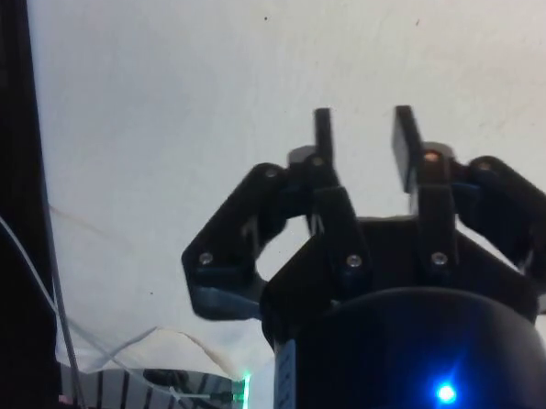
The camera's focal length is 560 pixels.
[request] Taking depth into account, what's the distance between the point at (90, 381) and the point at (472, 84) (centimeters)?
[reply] Roughly 74cm.
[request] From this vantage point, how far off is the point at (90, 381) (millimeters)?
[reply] That's 897mm.
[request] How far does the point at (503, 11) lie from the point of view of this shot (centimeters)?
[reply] 42cm from the camera.
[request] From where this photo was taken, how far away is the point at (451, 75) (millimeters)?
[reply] Somewhere near 458mm.
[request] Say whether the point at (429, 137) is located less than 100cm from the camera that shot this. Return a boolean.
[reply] true
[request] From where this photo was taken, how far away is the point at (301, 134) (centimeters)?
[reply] Around 51cm.
